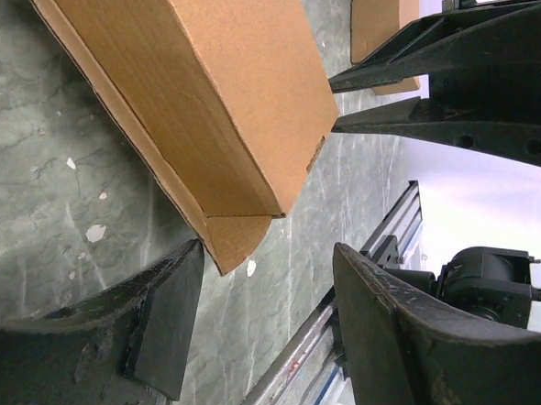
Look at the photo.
How far is point (420, 27) from me, looking through this camera? Answer in centimeters. Just the number. 20.9
How far apart, point to point, are point (369, 69) and point (393, 98)? Answer in centimeters. Just the number. 34.4
Need to know the nearer one: point (110, 358) or point (110, 172). point (110, 358)
